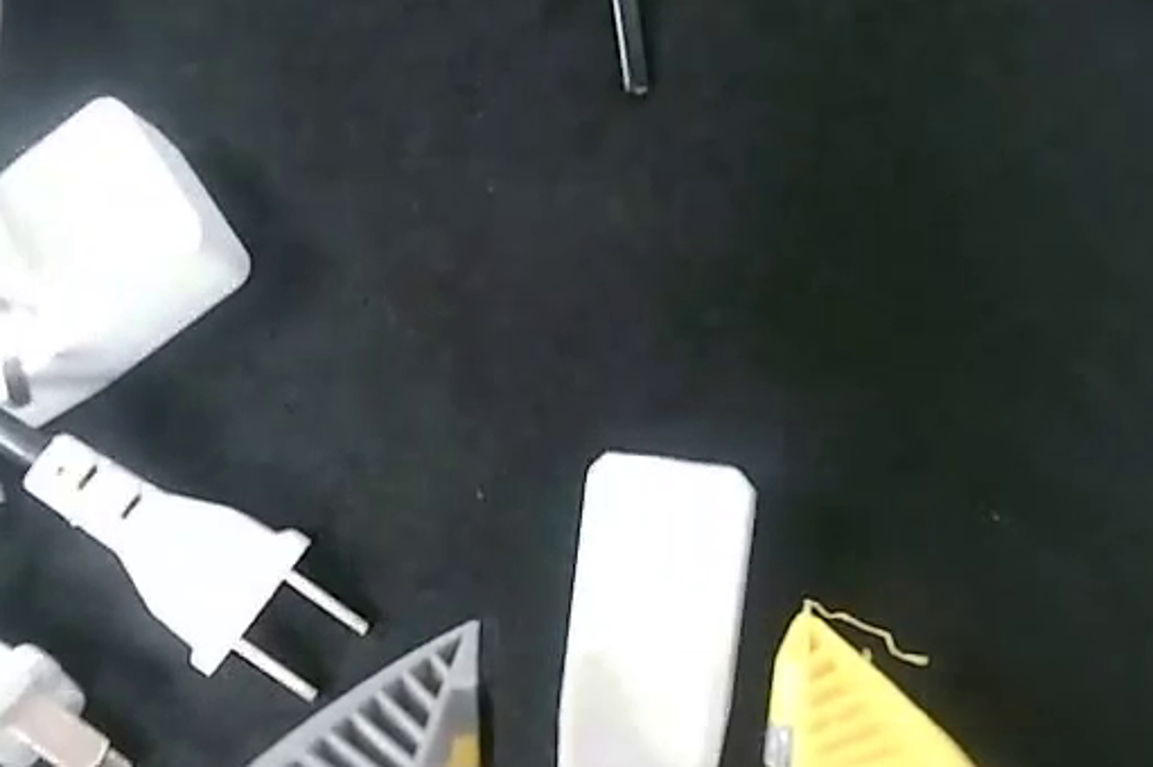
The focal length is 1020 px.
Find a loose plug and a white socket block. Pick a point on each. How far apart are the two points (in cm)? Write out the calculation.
Loose plug: at (183, 562), depth ≈ 14.8 cm
White socket block: at (657, 580), depth ≈ 13.4 cm
Offset in the image plane ≈ 6.7 cm
Depth offset = 14.8 - 13.4 = 1.4 cm
Distance = √(offset in the image plane² + depth offset²) = √(6.7² + 1.4²) = 6.8 cm
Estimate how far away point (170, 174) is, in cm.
15.5
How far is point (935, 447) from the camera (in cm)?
15.9
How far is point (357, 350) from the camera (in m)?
0.169
